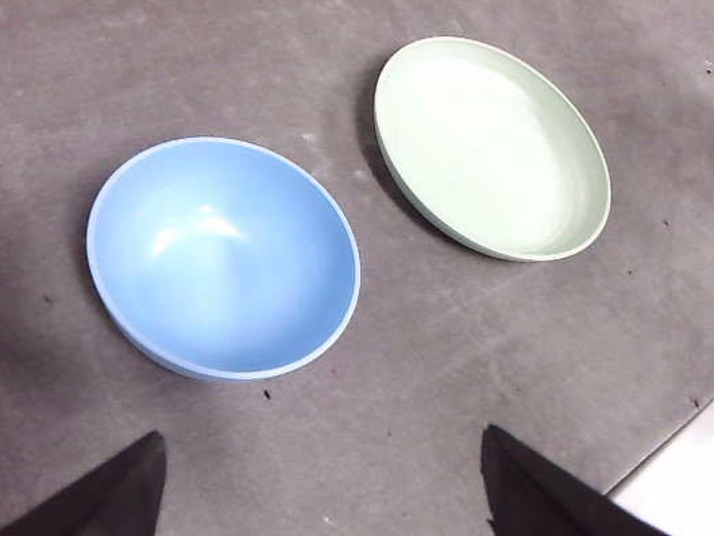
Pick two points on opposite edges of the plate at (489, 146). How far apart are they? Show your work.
Actual size ≈ 19.9 cm
Opposite edges: (386, 63), (593, 240)
Size in the image = √((593 − 386)² + (240 − 63)²) = 272 px
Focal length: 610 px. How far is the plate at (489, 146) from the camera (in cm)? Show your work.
Distance = focal length × actual size / size in the image = 610 × 19.9 / 272 = 44.6 cm
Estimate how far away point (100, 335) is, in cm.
31.9
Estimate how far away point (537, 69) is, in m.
0.561
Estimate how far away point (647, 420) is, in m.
0.427
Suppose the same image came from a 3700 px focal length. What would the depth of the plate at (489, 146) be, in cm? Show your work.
Distance = focal length × actual size / size in the image = 3700 × 19.9 / 272 = 270.7 cm
